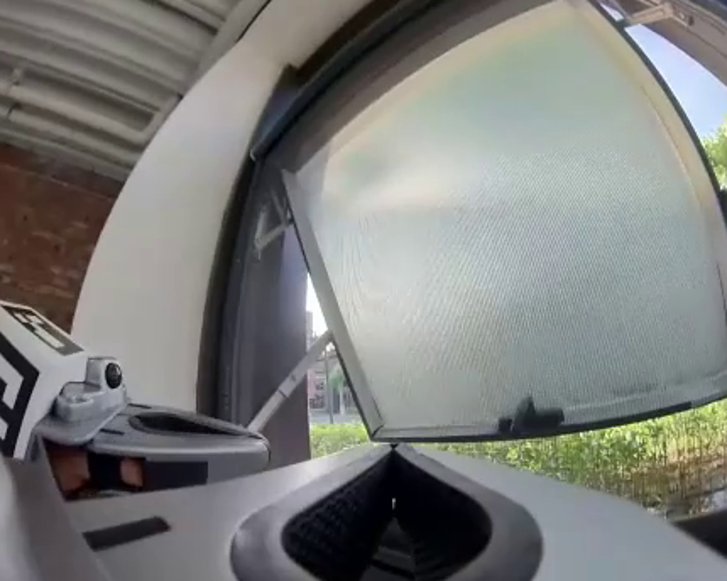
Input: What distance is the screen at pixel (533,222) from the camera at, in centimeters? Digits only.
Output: 36.5
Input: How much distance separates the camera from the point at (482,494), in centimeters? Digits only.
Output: 5.6
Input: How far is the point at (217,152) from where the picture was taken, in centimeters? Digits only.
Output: 63.3
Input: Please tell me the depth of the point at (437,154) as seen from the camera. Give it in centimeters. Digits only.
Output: 46.0
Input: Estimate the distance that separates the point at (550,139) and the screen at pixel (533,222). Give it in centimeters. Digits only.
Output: 14.7
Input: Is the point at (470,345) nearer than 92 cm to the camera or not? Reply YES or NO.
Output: YES
